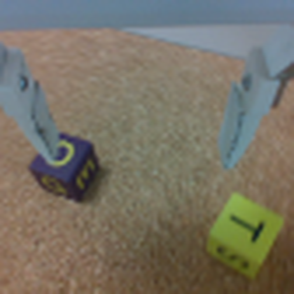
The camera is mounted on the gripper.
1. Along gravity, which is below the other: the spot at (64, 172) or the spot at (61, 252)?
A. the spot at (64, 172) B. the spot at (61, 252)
B.
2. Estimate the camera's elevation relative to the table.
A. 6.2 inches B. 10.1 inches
B.
